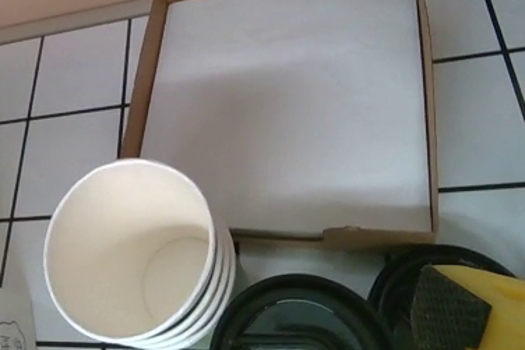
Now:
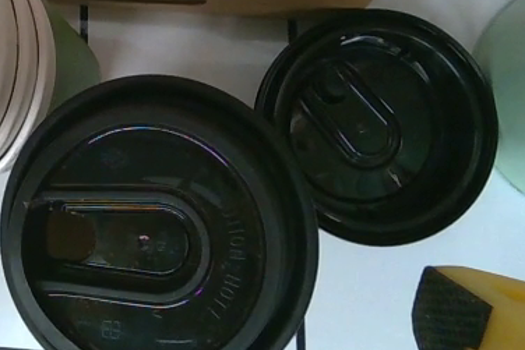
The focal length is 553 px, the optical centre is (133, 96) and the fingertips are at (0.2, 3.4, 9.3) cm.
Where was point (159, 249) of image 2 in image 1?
out of view
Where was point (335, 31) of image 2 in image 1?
[416, 259]
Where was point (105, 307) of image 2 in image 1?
out of view
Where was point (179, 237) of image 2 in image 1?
out of view
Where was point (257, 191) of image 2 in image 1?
[368, 344]
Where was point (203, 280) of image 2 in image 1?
out of view
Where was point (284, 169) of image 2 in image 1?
[382, 331]
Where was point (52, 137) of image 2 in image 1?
[242, 306]
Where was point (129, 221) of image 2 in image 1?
out of view
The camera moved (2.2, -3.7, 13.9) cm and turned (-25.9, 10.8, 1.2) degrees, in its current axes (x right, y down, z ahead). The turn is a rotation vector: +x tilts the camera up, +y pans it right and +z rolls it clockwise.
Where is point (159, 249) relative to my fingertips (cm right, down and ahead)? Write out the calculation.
Match in image 1: out of view, so can't triangulate
Depth ≈ 14.1 cm
Right of the camera = (x − centre x) × depth / focal length = (159 − 133) × 14.1 / 553 = 0.7 cm
Down from the camera = (y − centre y) × depth / focal length = (249 − 96) × 14.1 / 553 = 3.9 cm
Offset = (right, down, depth) − fingertips = (0.7, 3.9, 14.1) − (0.2, 3.4, 9.3) = (0.5, 0.5, 4.8) cm
Between the fingers? no
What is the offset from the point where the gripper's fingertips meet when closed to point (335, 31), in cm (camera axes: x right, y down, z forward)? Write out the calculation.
Match in image 1: (416, 259)
Lens distortion: small
Corrected for the turn = (416, 259) rotated by (25.9, -10.8, -1.2) degrees = (289, -4)
Parallax in x = 289 − 335 = -46 px
Pixels from centre = 289 − 133 = 156 px
Depth = (focal length × move right − pixels from centre × move ahead) / parallax = (553 × 2.2 − 156 × 13.9) / (-46) = (1216.6 − 2168.4) / (-46) = -951.8 / (-46) = 20.7 cm
Right of the camera = (x − centre x) × depth / focal length = (335 − 133) × 20.7 / 553 = 7.6 cm
Down from the camera = (y − centre y) × depth / focal length = (31 − 96) × 20.7 / 553 = -2.4 cm
Offset = (right, down, depth) − fingertips = (7.6, -2.4, 20.7) − (0.2, 3.4, 9.3) = (7.4, -5.8, 11.4) cm
Between the fingers? no
